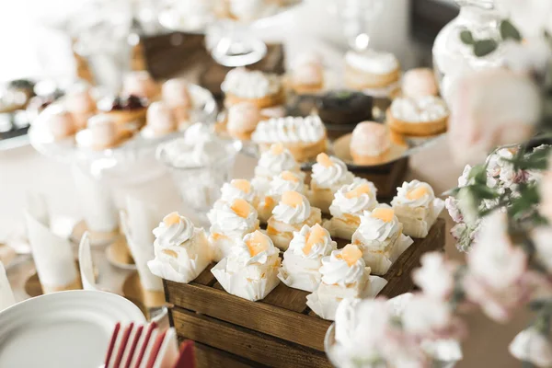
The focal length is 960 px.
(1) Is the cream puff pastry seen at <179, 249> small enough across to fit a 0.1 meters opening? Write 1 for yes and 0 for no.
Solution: 1
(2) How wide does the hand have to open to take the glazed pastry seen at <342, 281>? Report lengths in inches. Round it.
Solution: My estimate is 2 inches.
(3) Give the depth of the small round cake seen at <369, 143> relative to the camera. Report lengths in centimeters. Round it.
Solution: That's 109 centimeters.
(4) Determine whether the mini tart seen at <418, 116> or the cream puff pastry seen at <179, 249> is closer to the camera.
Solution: The cream puff pastry is closer.
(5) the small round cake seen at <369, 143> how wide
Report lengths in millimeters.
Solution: Looks like 53 millimeters.
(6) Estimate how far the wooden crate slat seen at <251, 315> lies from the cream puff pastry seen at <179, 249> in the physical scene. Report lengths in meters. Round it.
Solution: About 0.09 meters.
